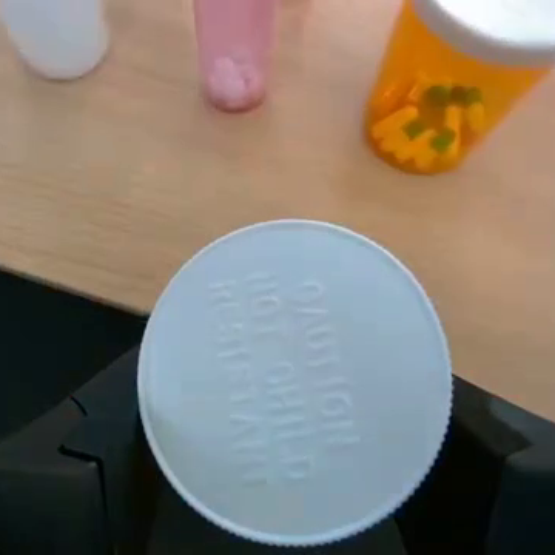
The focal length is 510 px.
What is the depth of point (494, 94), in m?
0.12
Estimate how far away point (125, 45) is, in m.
0.19
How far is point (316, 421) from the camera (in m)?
0.07
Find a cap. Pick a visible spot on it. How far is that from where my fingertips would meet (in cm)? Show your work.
Where the fingertips would meet: pixel (275, 364), depth ≈ 10.9 cm
Cap: pixel (296, 369), depth ≈ 7.3 cm
Forward = object depth − fingertip depth = 7.3 − 10.9 = -3.6 cm
Right of the fingertips ≈ 0.0 cm
Down from the fingertips ≈ -0.5 cm
Distance = √(forward² + right² + down²) = √((-3.6)² + 0.0² + (-0.5)²) = 3.6 cm
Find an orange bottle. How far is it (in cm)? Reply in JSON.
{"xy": [474, 48], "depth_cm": 10.7}
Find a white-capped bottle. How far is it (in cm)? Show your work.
Location: (56, 28)
Edges: (11, 39), (107, 39)
Size in pixels = 107 − 11 = 96 px
Physical size ≈ 3.1 cm
Depth = focal length × physical size / size in pixels = 510 × 3.1 / 96 = 16.5 cm
